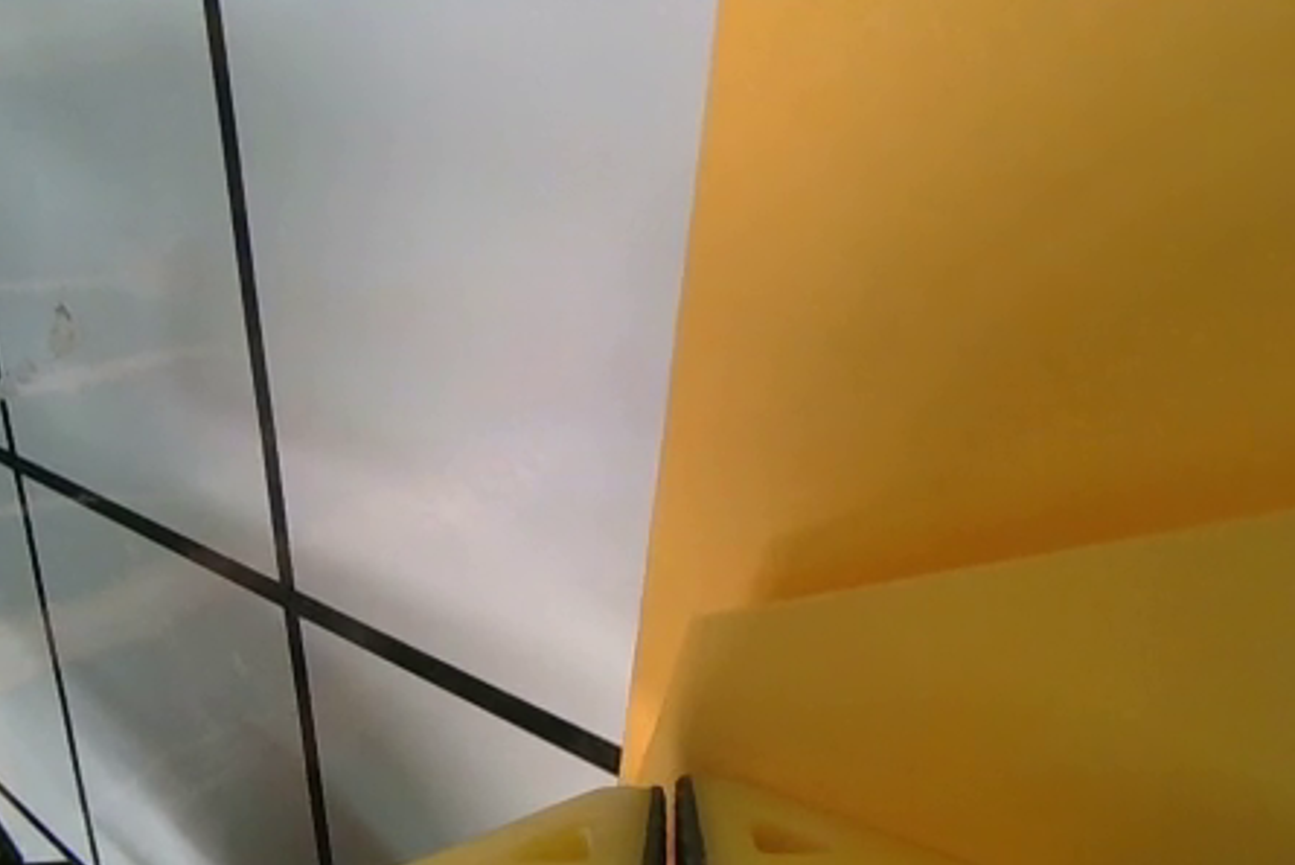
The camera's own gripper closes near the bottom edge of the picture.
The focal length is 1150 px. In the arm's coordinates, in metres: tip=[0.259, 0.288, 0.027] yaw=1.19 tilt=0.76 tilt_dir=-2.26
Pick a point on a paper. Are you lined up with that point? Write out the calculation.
Paper: at (1116, 289)
Spot straight below the gripper: (792, 760)
Offset right in the image ≈ 0.029 m
Offset up in the image ≈ 0.046 m
Image right, in the arm's axes = (cos(yaw), sin(yaw)) = (cos(1.19), sin(1.19)) = (0.372, 0.928)
Image up, in the arm's axes = (-sin(yaw), cos(yaw)) = (-0.928, 0.372)
Move = offset right × image right + offset up × image up = 0.029 × (0.372, 0.928) + 0.046 × (-0.928, 0.372) = (-0.032, 0.044) m
New position = tip + move = (0.259, 0.288) + (-0.032, 0.044) = (0.227, 0.332) m
Length of the move = √((-0.032)² + 0.044²) = 0.054 m
Lined up (within 0.02 m)? 0.054 ≥ 0.02, so no
